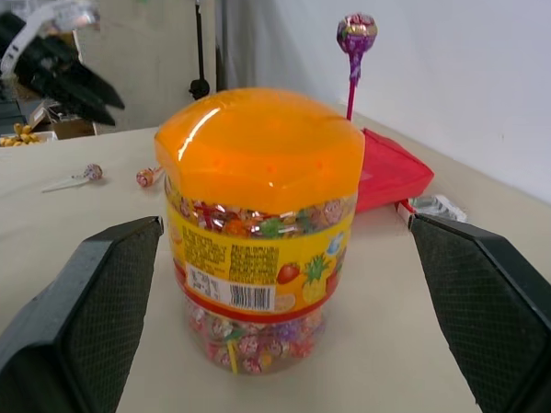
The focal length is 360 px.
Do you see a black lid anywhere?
no
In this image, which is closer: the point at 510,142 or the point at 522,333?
the point at 522,333
